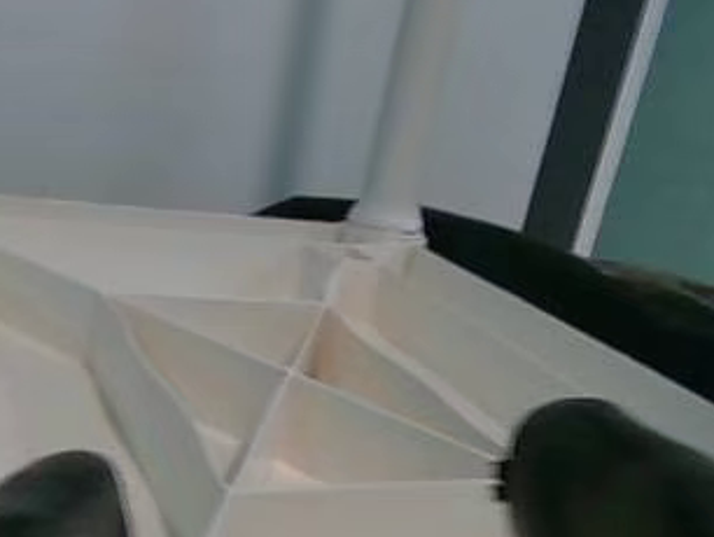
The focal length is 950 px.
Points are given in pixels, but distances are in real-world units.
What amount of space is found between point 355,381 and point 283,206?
38.1 cm

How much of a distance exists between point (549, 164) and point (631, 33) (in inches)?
5.32

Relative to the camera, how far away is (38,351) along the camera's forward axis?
37.9cm

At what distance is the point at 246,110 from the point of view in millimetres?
787

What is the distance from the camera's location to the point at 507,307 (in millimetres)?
509

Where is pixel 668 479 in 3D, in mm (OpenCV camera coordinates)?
(26, 18, 82)

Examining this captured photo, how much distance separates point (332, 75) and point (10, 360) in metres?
0.506

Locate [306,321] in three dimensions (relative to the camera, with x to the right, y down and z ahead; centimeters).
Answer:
(-2.2, 2.3, 42.0)

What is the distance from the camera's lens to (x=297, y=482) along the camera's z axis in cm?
32.1

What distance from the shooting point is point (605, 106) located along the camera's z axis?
3.107ft

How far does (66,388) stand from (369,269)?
0.225m

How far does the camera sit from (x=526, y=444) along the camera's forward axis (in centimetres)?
10.4

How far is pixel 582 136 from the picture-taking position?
958 millimetres

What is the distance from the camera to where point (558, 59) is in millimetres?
932

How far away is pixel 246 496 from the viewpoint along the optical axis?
245 mm

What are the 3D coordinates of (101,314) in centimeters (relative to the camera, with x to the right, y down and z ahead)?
(-10.4, 1.8, 37.8)
